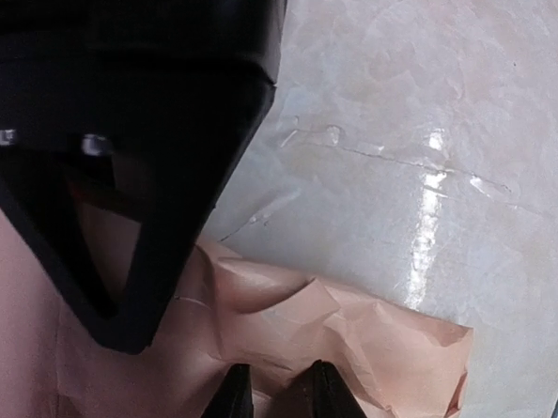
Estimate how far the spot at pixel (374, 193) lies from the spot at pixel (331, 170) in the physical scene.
1.8 centimeters
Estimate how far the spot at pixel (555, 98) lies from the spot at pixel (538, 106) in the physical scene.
1.6 centimeters
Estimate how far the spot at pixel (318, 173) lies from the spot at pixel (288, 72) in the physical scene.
4.3 centimeters
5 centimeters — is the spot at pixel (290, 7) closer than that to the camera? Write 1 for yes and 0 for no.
0
